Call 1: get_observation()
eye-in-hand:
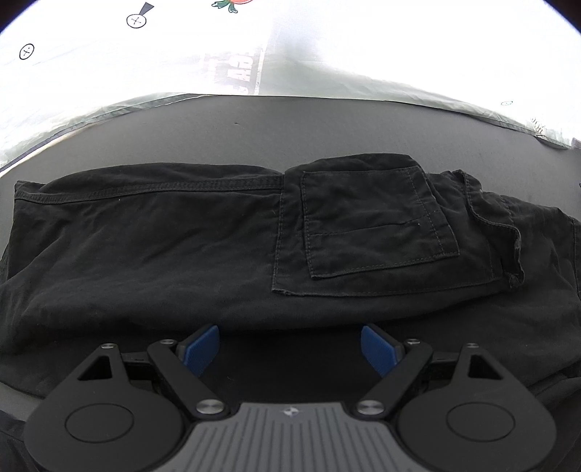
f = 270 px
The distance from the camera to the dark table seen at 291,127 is 28.2 centimeters.
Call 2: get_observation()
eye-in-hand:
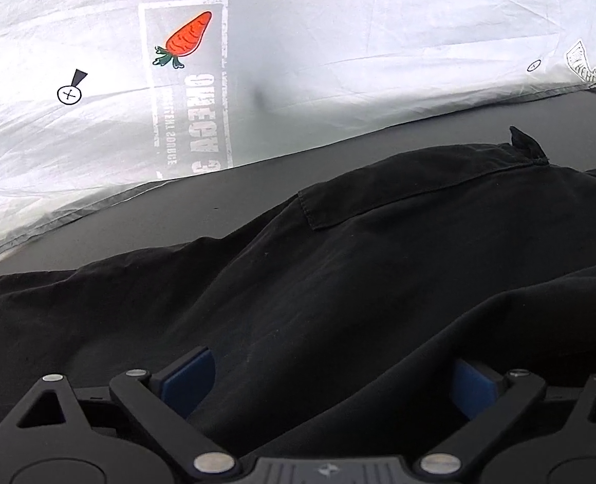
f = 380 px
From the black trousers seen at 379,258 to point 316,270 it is 3.7 centimeters.
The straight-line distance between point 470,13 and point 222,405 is 45.7 centimeters.
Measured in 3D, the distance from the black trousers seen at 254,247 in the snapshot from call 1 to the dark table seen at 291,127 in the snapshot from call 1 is 17.1 centimeters.
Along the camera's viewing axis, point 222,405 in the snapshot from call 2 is 16.9 centimeters out.
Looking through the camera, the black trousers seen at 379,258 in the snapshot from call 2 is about 21.2 centimeters away.
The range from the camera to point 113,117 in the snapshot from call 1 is 30.9 centimeters.
